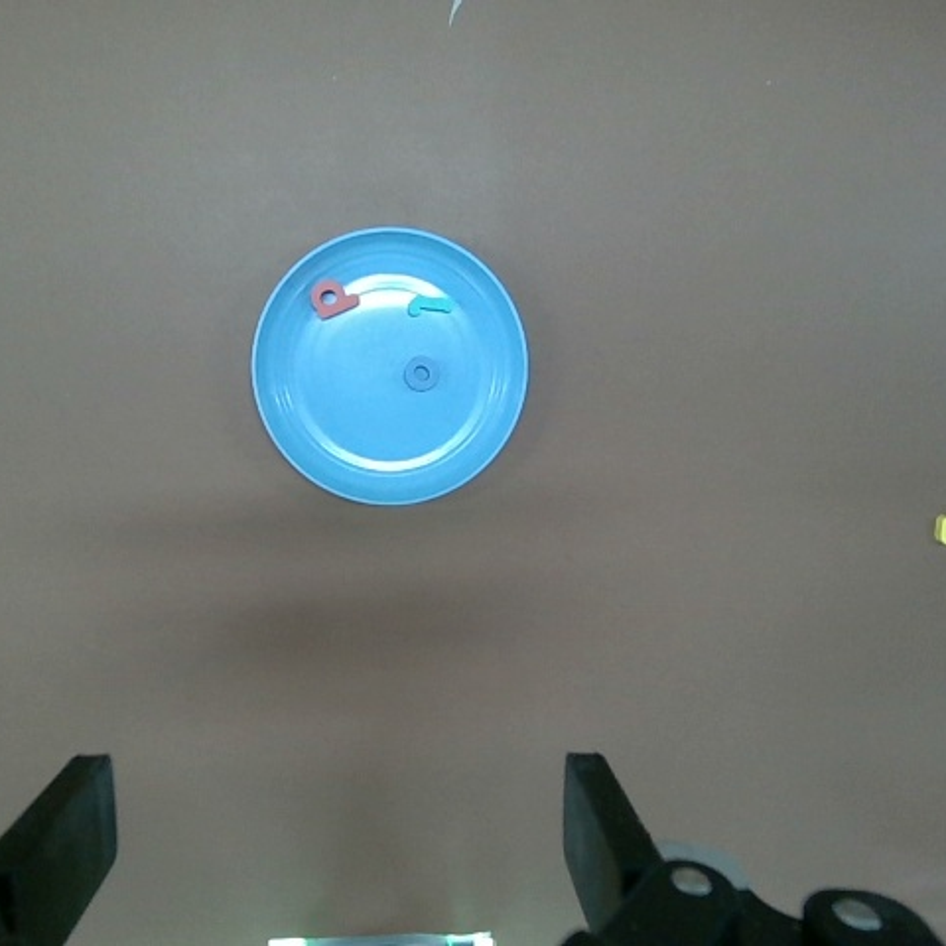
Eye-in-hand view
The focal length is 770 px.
[request] lateral offset of the blue plate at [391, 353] from the end effector's fingertips. (in mm)
[reply] 10 mm right
[request] With 700 mm more along my pointing direction, would I still be short of the blue plate? Yes or no?
[reply] no
